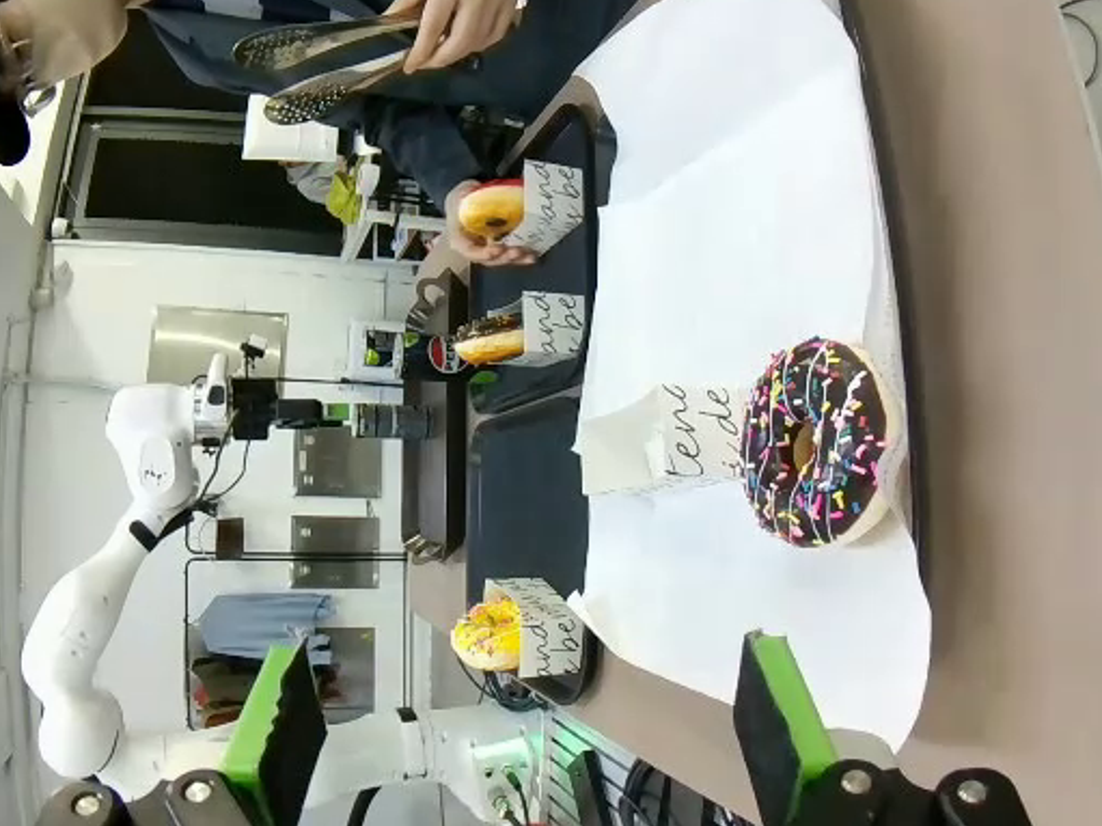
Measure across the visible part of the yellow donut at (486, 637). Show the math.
True size ~ 5.6 cm
Opposite edges: (486, 602), (486, 669)
Apparent size = 669 - 602 = 67 px
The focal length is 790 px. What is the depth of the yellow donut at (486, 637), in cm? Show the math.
Depth = focal length * true size / apparent size = 790 * 5.6 / 67 = 66.0 cm
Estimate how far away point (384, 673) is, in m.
4.159
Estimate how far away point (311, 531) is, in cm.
404.2
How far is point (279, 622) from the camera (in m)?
3.977
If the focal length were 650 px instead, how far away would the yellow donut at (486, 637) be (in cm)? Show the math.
Depth = focal length * true size / apparent size = 650 * 5.6 / 67 = 54.3 cm
